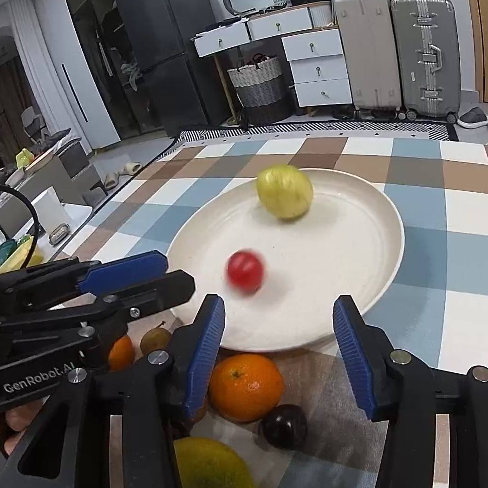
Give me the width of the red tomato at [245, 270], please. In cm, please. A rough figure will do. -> 3 centimetres
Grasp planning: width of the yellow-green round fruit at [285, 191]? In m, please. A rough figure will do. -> 0.05 metres
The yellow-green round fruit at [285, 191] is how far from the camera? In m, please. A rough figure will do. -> 0.26 metres
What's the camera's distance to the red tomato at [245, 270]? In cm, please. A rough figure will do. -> 21 centimetres
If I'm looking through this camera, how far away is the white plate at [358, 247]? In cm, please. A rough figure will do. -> 23 centimetres
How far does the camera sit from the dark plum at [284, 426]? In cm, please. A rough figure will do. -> 13 centimetres
